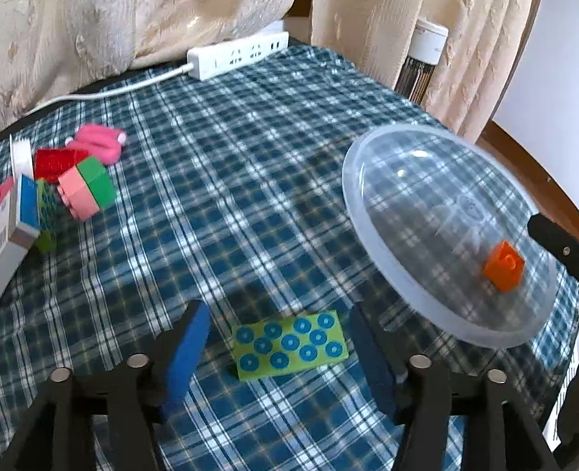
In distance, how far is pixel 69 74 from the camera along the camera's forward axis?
0.28 metres

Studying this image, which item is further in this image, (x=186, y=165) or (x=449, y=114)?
(x=449, y=114)

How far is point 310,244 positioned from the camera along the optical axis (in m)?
0.20

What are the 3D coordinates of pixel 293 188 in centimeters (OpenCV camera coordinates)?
(0.3, -3.8, 22.7)

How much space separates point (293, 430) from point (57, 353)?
0.512ft

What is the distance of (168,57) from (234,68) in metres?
0.10

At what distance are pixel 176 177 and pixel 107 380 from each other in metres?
0.19

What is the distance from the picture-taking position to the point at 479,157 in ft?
0.84

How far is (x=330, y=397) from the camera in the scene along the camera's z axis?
140 mm

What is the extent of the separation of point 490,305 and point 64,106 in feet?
1.87

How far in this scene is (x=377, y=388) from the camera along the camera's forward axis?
7.7 cm

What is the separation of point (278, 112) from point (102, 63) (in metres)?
0.28

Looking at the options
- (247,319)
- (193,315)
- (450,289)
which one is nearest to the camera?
(193,315)

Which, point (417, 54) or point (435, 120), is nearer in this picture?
point (435, 120)

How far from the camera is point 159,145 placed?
244 millimetres

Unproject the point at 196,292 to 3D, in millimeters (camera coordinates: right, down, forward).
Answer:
(-58, 36, 168)

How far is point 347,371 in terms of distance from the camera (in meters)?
0.15

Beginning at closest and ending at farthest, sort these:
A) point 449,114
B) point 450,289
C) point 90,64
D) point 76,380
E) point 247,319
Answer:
point 76,380 → point 247,319 → point 450,289 → point 90,64 → point 449,114

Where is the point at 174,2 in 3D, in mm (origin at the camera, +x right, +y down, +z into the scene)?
(-173, -362, 297)

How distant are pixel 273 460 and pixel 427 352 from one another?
0.380 feet

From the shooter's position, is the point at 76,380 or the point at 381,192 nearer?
the point at 76,380

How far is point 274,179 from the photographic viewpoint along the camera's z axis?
9.05 inches

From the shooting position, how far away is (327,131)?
27.9 cm
